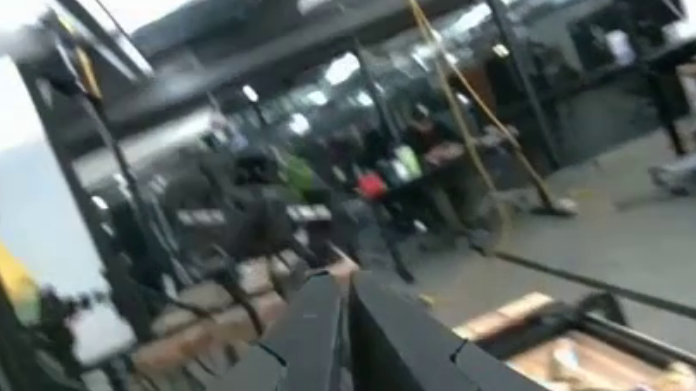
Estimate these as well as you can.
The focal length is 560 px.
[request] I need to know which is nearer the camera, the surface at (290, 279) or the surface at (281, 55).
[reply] surface at (290, 279)
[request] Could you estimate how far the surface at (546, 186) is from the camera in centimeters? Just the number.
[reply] 523
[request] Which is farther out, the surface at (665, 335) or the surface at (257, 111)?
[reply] surface at (257, 111)
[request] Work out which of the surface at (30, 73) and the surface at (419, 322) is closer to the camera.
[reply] surface at (419, 322)
